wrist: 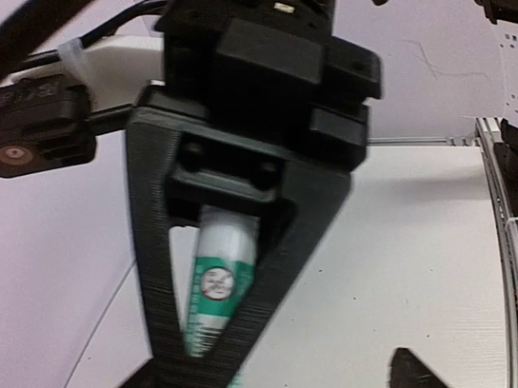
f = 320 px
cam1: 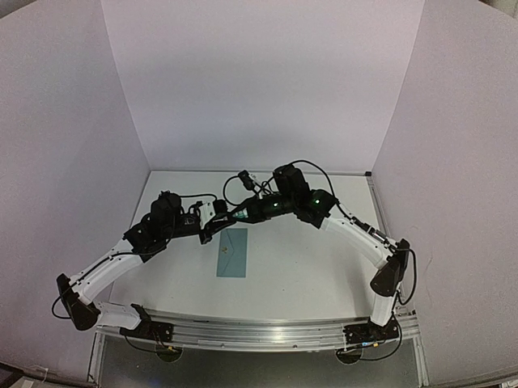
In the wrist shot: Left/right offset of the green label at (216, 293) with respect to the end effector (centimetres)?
1.8 centimeters to the left.

